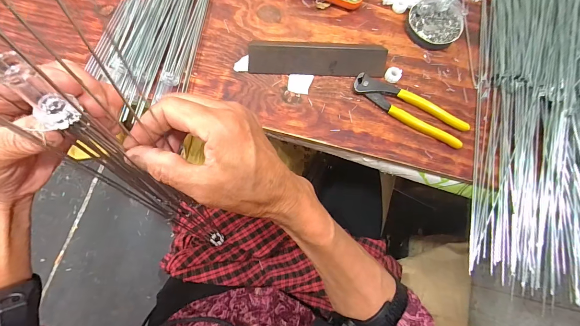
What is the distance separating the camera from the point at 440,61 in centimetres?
42.9

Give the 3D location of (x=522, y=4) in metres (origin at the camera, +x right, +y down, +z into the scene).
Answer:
(0.353, -0.241, 0.437)

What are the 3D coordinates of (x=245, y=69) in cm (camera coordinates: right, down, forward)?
(-6.3, -13.4, 41.1)

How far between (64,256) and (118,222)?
0.675ft

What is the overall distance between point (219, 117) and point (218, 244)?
1.173 feet

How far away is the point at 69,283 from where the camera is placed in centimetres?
100.1

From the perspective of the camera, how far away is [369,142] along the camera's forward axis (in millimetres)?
395

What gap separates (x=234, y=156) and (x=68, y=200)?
3.826ft

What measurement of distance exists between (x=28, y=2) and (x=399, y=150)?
58.1 cm

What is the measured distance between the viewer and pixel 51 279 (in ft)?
3.28

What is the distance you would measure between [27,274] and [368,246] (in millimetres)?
467

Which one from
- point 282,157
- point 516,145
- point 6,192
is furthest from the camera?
point 282,157

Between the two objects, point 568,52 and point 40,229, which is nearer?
point 568,52

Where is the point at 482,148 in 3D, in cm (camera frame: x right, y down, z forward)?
(26.8, -2.0, 39.8)

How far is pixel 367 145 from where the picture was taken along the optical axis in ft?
1.29

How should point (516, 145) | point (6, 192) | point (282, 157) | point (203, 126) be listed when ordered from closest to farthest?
point (203, 126)
point (6, 192)
point (516, 145)
point (282, 157)

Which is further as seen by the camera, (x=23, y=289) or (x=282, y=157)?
(x=282, y=157)

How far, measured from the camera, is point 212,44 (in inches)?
16.60

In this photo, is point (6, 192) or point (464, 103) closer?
point (6, 192)

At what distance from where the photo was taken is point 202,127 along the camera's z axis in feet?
0.64

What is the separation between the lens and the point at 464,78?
0.42 metres

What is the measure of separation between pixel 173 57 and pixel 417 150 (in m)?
0.37

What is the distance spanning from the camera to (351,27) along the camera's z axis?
17.29 inches
